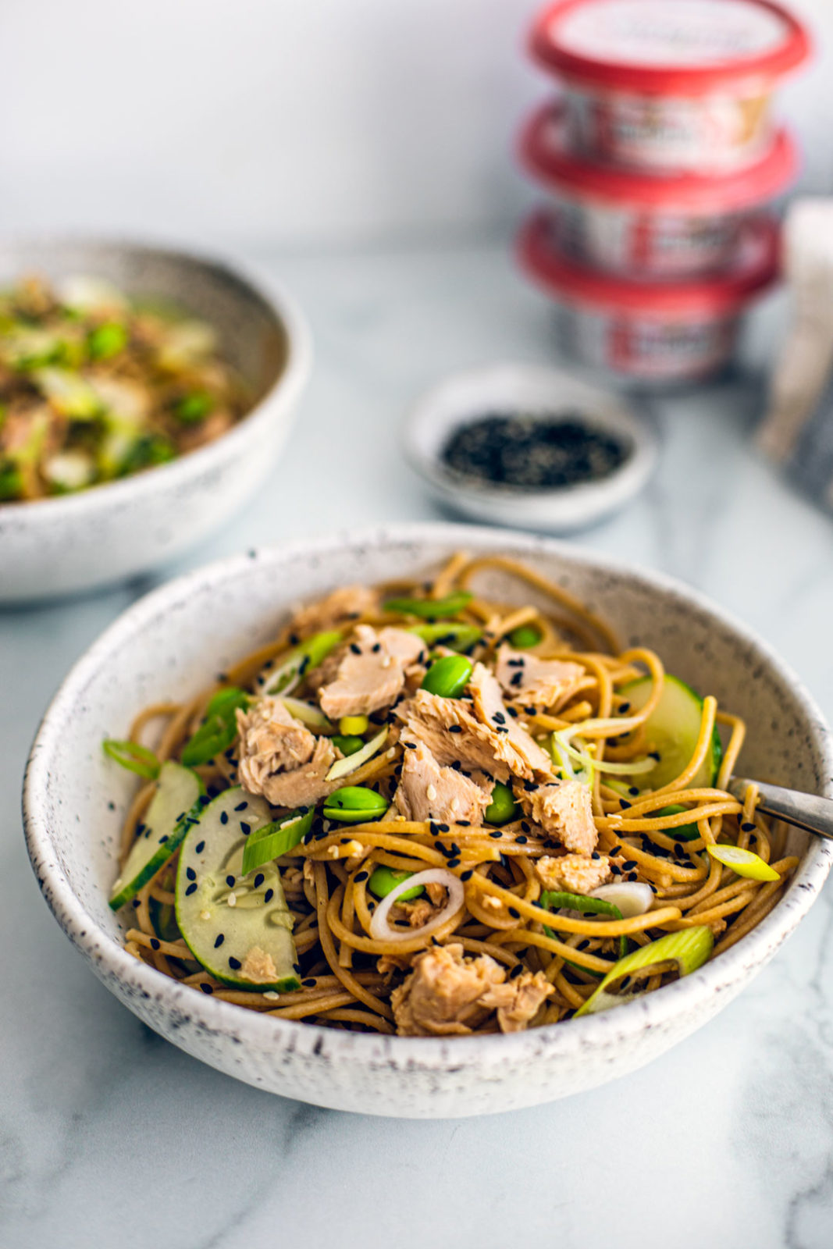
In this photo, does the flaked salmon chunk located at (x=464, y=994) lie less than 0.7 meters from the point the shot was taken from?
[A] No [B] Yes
[B] Yes

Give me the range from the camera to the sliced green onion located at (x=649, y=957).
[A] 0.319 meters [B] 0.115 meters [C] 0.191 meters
[A] 0.319 meters

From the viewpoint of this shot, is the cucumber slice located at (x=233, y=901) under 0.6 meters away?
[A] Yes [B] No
[A] Yes

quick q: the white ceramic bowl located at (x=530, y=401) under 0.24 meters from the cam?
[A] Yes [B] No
[B] No

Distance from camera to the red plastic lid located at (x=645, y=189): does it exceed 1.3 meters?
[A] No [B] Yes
[A] No

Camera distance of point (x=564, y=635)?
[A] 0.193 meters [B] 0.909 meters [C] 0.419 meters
[C] 0.419 meters

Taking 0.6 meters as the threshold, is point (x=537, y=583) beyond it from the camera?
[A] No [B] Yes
[A] No

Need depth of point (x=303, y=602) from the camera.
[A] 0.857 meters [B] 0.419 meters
[B] 0.419 meters

